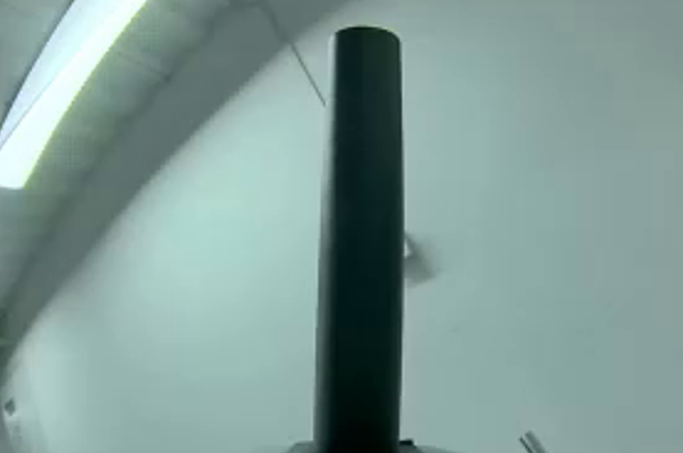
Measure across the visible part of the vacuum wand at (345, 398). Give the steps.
True size ≈ 2.0 cm
Edges: (317, 396), (399, 402)
Apparent size = √((399 − 317)² + (402 − 396)²) = 82 px
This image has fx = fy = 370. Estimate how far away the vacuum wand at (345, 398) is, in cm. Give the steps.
Distance from the camera = focal length × true size ÷ apparent size = 370 × 2.0 ÷ 82 = 9.0 cm
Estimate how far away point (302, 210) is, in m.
1.172
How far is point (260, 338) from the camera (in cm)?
121.7
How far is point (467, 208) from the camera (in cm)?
95.1
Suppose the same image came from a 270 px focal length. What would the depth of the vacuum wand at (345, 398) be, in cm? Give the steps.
Distance from the camera = focal length × true size ÷ apparent size = 270 × 2.0 ÷ 82 = 6.6 cm
